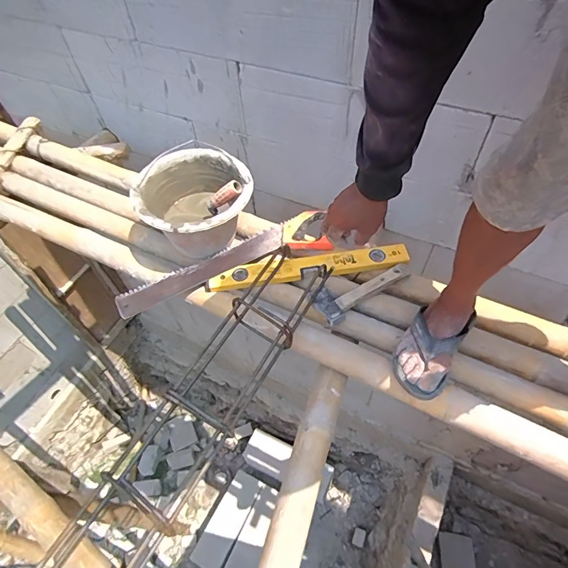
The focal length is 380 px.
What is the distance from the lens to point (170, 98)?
117.0cm

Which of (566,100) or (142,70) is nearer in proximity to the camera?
(566,100)

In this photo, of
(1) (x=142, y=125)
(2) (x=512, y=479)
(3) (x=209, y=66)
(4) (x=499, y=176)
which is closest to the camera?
(4) (x=499, y=176)

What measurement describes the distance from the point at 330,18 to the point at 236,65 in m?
0.278

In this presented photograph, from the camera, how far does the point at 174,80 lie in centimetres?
109.9

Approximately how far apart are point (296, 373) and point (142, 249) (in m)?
1.850

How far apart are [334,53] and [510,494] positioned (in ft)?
8.690

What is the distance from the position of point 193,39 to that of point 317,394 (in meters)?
0.894

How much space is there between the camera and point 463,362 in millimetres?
791

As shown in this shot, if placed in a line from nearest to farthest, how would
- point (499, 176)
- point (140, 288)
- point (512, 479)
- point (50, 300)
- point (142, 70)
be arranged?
1. point (499, 176)
2. point (140, 288)
3. point (142, 70)
4. point (512, 479)
5. point (50, 300)

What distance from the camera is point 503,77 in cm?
72.2

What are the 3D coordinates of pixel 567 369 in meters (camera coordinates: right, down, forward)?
(0.555, 0.168, 0.753)

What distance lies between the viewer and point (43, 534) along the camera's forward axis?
0.742 meters

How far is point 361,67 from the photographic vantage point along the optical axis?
0.821 meters

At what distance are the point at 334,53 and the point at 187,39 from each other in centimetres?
39.5

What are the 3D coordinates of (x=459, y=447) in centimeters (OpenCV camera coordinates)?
(101.0, 94.2, 221.3)

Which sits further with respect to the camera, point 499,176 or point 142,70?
point 142,70

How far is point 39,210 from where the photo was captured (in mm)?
1140

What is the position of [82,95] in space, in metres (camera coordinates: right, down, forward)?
(-0.740, -0.692, 1.416)

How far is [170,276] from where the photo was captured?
0.892 m

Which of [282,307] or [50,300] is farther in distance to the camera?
[50,300]

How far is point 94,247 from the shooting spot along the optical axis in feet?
3.271

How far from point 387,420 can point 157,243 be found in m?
1.953
